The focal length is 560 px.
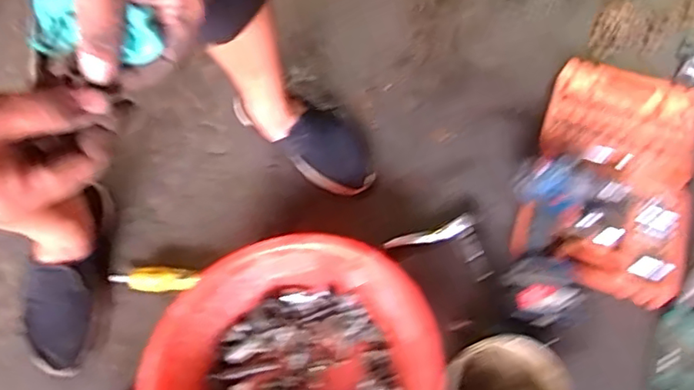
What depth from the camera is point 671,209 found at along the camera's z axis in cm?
84.1

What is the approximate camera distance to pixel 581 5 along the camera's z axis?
1.084 meters

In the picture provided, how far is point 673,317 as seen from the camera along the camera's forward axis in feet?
2.648

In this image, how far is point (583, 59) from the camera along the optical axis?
3.226ft

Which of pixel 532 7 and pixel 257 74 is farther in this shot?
pixel 532 7

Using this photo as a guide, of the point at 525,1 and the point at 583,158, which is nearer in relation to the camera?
the point at 583,158

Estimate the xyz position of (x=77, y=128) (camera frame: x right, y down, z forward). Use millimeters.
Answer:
(-165, -43, 375)

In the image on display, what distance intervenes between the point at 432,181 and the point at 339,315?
277mm

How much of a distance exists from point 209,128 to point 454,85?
17.81 inches

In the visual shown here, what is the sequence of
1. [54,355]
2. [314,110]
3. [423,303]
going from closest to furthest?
[423,303], [54,355], [314,110]

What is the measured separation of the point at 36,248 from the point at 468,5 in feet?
2.871

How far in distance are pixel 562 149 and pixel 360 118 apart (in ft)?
1.186

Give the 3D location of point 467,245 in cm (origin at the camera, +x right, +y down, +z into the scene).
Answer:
(20.5, 8.4, 92.7)

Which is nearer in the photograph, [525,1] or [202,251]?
[202,251]

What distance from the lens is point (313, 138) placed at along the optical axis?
3.100 ft

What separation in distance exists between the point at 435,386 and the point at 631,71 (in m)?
0.684

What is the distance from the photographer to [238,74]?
901mm

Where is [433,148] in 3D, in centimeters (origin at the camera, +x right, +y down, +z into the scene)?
(16.0, -8.6, 99.4)

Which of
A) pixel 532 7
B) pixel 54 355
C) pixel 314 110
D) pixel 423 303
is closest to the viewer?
pixel 423 303

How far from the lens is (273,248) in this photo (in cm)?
82.3

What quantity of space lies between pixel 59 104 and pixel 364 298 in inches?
22.73

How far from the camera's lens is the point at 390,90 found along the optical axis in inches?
41.12

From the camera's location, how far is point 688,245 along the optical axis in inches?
32.42
